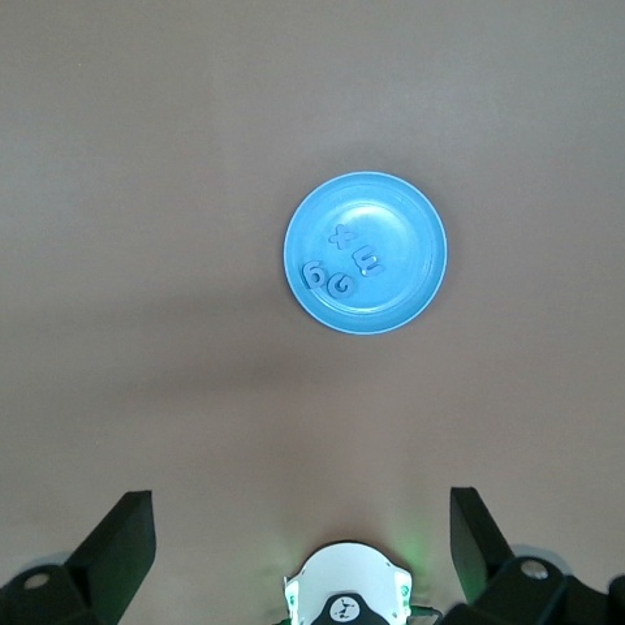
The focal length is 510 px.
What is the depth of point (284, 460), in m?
0.705
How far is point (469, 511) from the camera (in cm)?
13.0
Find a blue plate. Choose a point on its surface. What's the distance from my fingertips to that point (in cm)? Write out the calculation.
Where the fingertips would meet: pixel (301, 498), depth ~ 16.4 cm
Blue plate: pixel (365, 254), depth ~ 62.6 cm
Ahead = object depth - fingertip depth = 62.6 - 16.4 = 46.2 cm
Right of the fingertips ~ 4.8 cm
Down from the fingertips ~ -13.4 cm
Total distance = sqrt(ahead**2 + right**2 + down**2) = sqrt(46.2**2 + 4.8**2 + (-13.4)**2) = 48.3 cm
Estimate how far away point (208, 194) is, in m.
0.615
